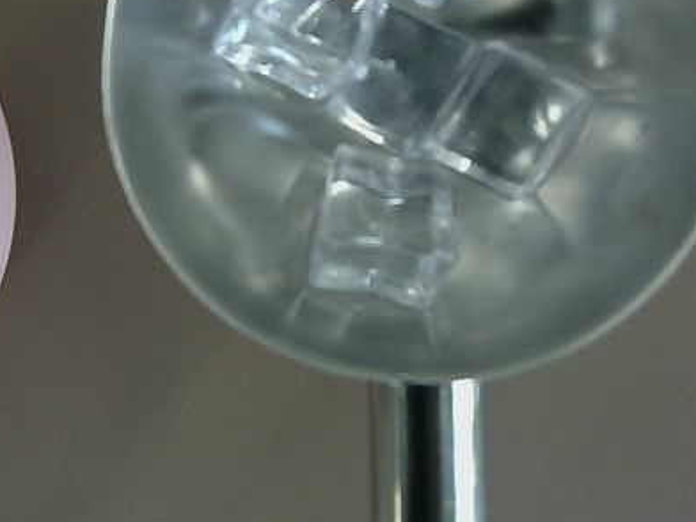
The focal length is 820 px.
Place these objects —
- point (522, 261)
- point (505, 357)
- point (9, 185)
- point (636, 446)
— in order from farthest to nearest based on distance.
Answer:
point (636, 446) → point (9, 185) → point (522, 261) → point (505, 357)

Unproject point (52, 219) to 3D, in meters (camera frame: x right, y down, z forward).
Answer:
(-0.114, -0.016, 0.317)

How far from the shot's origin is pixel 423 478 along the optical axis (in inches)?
3.21

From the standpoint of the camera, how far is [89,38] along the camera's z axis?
309 millimetres

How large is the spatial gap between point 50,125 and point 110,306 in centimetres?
7.3

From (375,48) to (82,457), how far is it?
0.256 metres

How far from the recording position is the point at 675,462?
12.36 inches

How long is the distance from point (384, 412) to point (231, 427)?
0.812 feet

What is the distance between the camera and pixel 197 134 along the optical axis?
11.1 centimetres

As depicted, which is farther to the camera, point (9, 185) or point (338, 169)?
point (9, 185)

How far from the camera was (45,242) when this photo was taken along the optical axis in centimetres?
31.8

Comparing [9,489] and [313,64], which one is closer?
[313,64]

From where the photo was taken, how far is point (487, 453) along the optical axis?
0.317 m

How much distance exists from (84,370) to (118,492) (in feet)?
0.162

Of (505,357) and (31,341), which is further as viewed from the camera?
(31,341)

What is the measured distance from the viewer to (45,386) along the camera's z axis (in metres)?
0.324

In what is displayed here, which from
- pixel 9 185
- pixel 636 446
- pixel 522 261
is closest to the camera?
pixel 522 261

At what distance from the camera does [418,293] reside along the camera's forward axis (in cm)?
10.4

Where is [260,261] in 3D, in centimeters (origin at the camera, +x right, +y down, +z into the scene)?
(-1.1, 0.0, 10.5)

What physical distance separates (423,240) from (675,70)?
0.362 ft

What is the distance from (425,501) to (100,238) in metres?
0.259

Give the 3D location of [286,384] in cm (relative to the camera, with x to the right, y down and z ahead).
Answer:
(-2.3, 4.7, 31.9)

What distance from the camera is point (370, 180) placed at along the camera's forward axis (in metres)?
0.114
